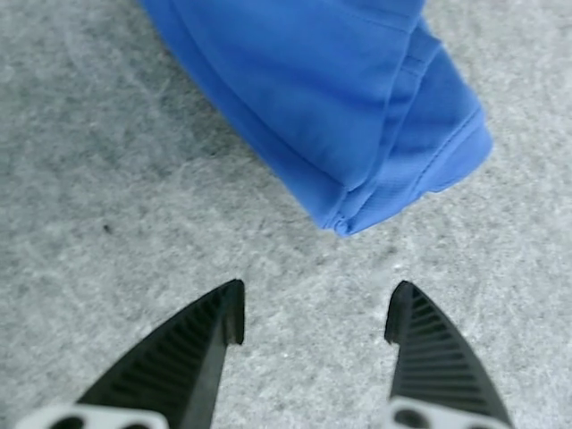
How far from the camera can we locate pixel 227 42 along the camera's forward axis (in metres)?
0.173

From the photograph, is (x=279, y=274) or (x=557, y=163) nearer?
(x=279, y=274)

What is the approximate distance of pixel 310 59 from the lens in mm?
172

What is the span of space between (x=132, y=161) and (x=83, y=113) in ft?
0.090

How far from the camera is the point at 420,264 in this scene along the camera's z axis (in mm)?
235

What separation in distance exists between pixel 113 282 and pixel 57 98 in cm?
8.1

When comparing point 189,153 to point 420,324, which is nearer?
point 420,324

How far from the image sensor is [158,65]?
185mm

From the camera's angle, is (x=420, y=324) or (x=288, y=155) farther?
(x=288, y=155)

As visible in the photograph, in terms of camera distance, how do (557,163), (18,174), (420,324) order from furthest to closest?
(557,163) > (18,174) > (420,324)

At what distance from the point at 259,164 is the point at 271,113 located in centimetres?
3.3

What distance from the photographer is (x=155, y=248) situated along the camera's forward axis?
18.3cm

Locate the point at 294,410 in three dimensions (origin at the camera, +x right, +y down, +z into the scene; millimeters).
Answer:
(7, 100, 205)

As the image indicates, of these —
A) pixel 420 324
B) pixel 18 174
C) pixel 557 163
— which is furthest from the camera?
pixel 557 163

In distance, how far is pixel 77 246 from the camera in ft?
0.566

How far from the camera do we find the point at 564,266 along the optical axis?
0.893 feet

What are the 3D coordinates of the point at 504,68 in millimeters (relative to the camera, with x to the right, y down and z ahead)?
(143, -91, 260)

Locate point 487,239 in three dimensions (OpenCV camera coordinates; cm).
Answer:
(12.8, 1.8, 25.3)

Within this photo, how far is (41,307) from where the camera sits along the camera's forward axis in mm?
168

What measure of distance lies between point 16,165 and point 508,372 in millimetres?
288

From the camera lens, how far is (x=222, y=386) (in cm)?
19.3

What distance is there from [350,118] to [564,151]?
0.193 metres

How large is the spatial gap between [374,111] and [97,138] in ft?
0.390
